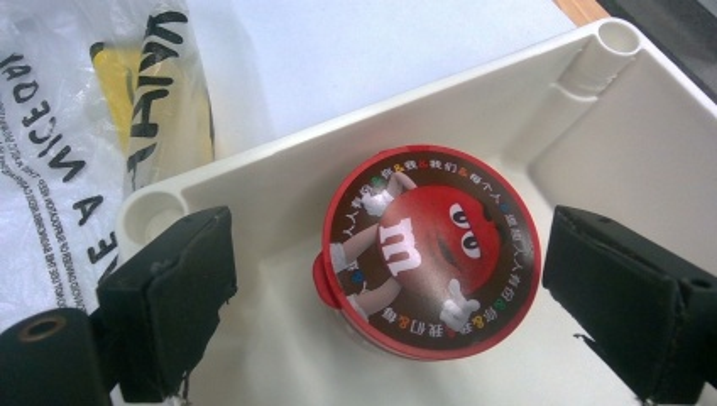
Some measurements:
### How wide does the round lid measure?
~6.2 cm

